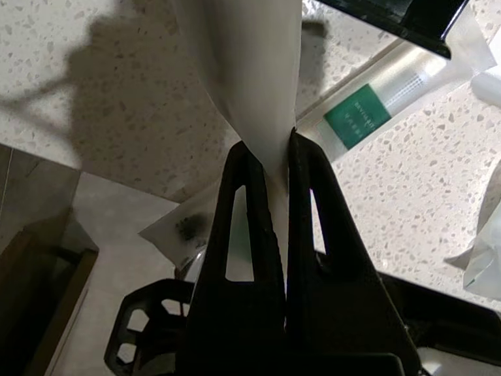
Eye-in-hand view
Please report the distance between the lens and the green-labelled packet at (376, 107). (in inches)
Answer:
8.7 in.
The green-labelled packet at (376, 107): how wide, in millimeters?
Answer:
roughly 28 mm
